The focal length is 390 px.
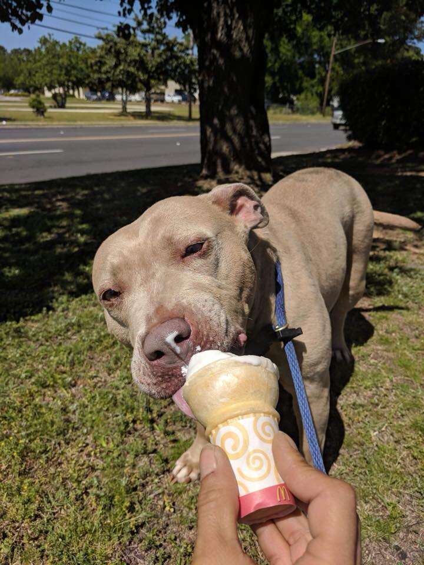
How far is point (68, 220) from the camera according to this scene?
7.70 m

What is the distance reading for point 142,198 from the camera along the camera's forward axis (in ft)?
28.9

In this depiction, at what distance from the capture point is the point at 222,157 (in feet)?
30.9

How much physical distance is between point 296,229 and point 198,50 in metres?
7.63

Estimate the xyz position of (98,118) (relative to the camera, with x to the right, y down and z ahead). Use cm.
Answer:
(-1178, -1704, 4081)

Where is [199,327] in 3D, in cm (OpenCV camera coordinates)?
(-6, 22, 188)

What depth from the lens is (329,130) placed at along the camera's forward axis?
35500mm

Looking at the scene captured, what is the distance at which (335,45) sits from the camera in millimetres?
60656

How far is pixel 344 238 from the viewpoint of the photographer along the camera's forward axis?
3584 mm

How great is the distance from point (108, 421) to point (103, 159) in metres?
15.3

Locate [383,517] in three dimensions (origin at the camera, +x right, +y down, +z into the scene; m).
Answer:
(1.13, 1.55, 2.60)

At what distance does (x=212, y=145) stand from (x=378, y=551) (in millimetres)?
8561

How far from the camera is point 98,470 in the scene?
2955 millimetres

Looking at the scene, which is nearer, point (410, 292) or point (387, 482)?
point (387, 482)

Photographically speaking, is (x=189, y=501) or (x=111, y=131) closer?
(x=189, y=501)

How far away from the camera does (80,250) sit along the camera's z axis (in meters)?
6.47

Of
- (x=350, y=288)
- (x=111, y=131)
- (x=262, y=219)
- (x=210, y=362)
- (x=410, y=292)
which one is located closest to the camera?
(x=210, y=362)

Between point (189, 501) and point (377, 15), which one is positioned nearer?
point (189, 501)

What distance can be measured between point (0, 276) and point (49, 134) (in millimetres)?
23883

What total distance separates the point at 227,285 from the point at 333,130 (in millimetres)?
38740

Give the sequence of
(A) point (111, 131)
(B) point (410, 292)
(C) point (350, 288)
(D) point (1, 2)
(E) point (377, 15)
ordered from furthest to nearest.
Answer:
(A) point (111, 131), (E) point (377, 15), (D) point (1, 2), (B) point (410, 292), (C) point (350, 288)

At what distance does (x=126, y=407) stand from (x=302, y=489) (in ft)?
7.80

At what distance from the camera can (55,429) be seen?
3248mm
